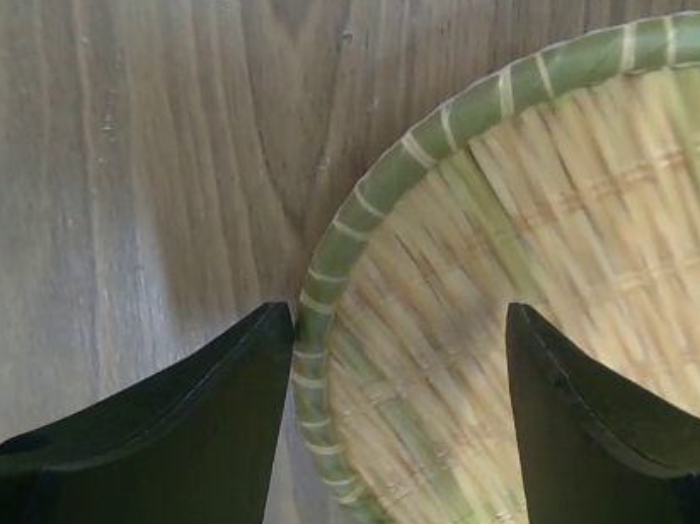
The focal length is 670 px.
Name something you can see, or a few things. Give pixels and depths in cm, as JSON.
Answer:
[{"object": "woven yellow plate", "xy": [695, 242], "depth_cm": 15.5}]

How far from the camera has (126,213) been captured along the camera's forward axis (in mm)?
155

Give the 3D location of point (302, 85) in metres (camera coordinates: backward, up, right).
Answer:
(-0.148, 0.039, -0.010)

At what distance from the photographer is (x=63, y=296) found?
6.35 inches

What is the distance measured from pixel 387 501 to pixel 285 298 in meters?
0.063

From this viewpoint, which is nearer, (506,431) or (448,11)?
(448,11)

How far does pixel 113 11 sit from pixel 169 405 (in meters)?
0.089

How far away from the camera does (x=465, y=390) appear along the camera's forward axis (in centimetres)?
17.1

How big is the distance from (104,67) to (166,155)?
0.071 feet

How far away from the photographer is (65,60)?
143 millimetres

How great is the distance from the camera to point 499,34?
14.8 cm

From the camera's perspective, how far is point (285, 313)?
0.145 meters

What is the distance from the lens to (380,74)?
0.149m

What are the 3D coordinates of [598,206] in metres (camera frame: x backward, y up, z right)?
(-0.152, 0.013, 0.059)

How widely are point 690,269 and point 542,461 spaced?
0.278 ft

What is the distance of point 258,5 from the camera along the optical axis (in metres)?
0.142

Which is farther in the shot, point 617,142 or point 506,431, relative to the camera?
point 506,431
